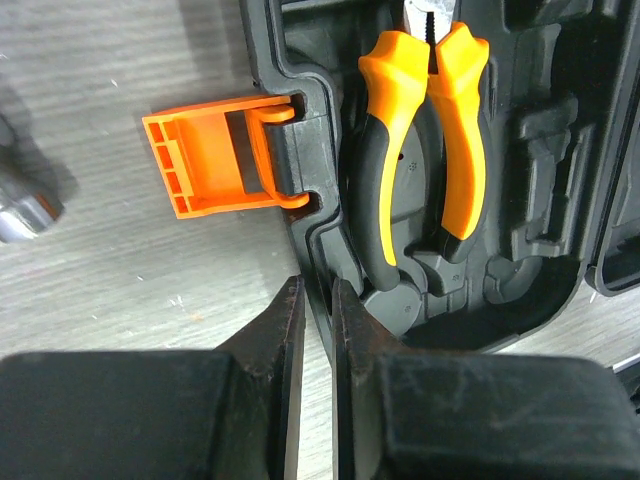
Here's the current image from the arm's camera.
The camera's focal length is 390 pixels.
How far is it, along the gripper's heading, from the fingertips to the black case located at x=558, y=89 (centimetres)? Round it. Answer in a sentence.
Measured along the approach axis, the fingertips are short of the black case located at x=558, y=89 by 7 centimetres.
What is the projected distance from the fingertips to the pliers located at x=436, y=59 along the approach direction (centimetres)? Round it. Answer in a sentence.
Looking down the gripper's axis, the fingertips are behind the pliers located at x=436, y=59 by 4 centimetres.
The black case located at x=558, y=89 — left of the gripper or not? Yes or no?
No
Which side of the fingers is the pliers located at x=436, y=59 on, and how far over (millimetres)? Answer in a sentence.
I need to move sideways to line up with the pliers located at x=436, y=59, and the move is 38 millimetres right.
